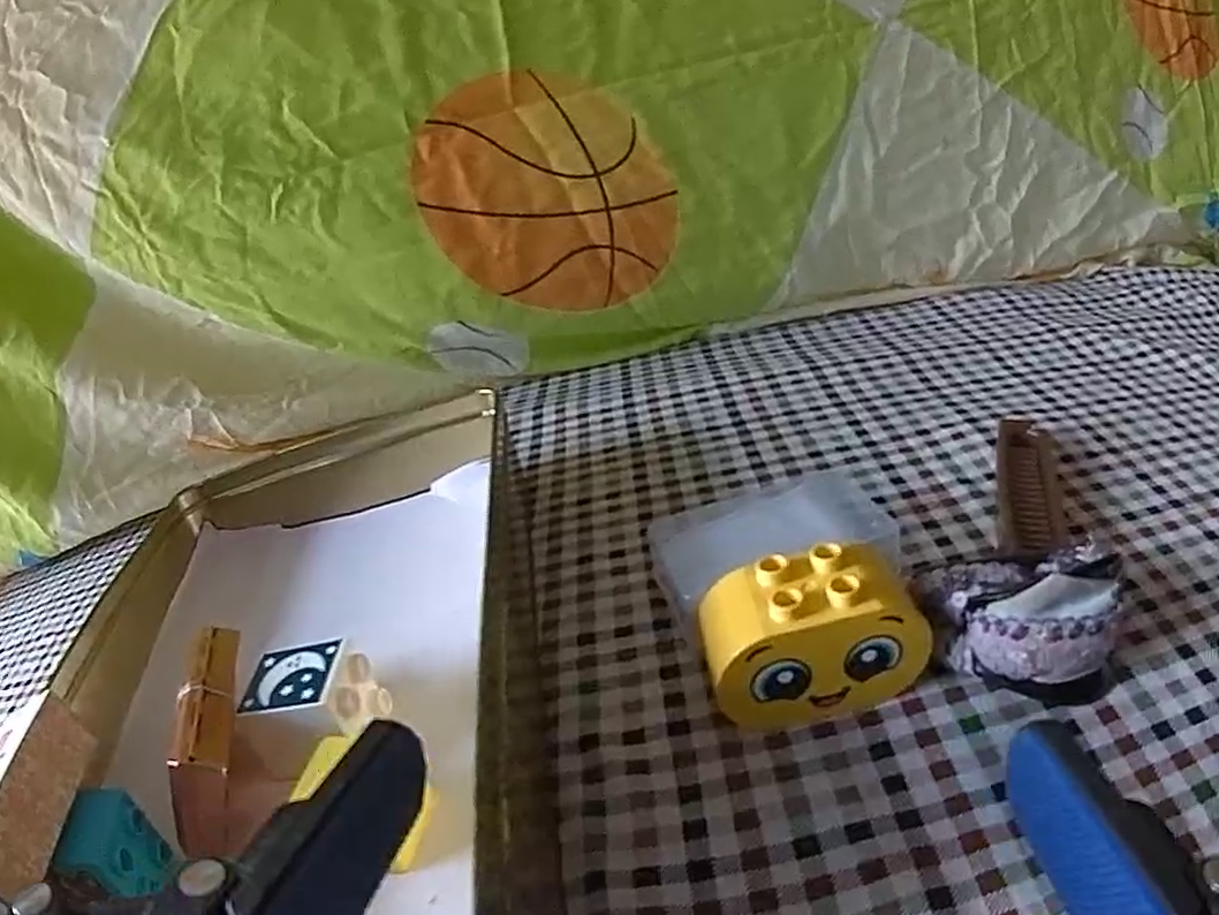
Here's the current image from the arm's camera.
[request] After a horizontal mirror of the image, is the brown comb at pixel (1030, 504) found to the left or right of the yellow toy block at pixel (819, 634)?
[reply] Left
[request] Measuring how far the brown comb is from the yellow toy block at pixel (819, 634), with the tape's end hooked on the brown comb, which way does the tape run across the photo: left or right?
[reply] Left
